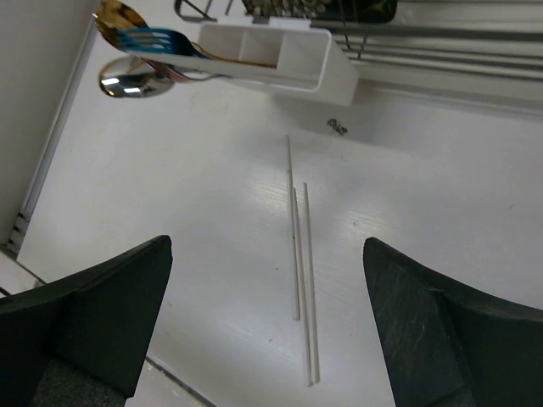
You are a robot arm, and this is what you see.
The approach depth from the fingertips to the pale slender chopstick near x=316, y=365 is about 1.9 centimeters.
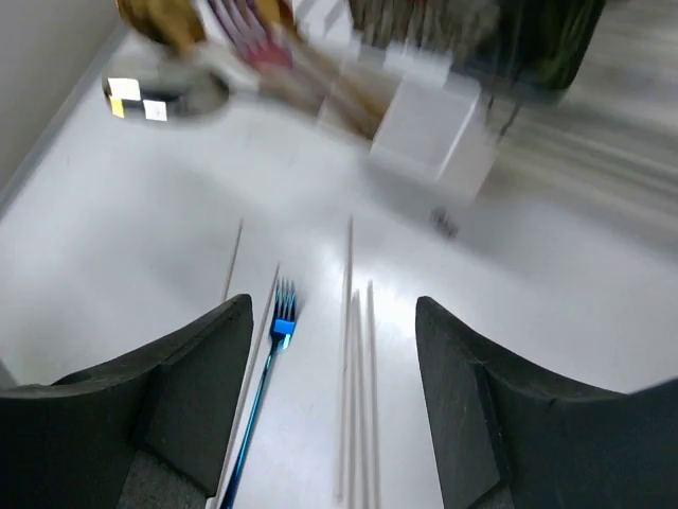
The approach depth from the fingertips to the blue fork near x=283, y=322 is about 10.7 centimeters.
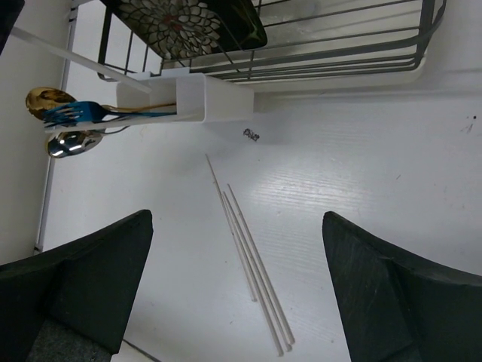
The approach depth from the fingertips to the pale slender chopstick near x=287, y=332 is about 1.3 centimeters.
